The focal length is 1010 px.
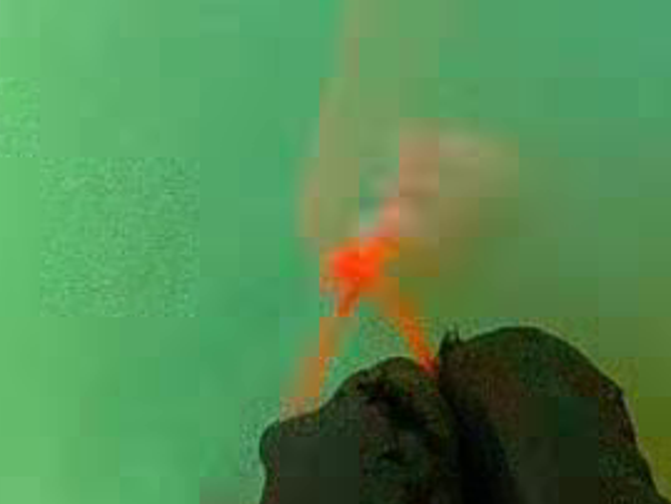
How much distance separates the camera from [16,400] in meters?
0.163

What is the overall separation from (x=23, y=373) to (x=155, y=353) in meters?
0.028

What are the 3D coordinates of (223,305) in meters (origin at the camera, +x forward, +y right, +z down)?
(0.140, -0.016, 0.007)

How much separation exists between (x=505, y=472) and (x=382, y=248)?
5.4cm

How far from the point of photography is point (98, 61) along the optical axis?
0.487ft

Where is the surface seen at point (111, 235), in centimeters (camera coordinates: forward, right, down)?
(15.0, -3.3, -0.2)

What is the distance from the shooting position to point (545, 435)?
73 mm

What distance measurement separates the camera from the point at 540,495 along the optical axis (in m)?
0.068

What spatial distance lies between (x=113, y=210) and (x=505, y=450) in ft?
0.300

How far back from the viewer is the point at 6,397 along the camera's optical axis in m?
0.165

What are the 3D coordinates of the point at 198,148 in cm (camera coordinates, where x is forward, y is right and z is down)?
(14.0, -1.9, -1.4)

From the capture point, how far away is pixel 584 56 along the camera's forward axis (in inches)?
4.33

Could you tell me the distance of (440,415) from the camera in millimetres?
80

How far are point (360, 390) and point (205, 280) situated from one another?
62mm

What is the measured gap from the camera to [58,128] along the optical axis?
15.4 cm

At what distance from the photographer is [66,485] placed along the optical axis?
15.9 cm

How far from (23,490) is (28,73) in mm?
67
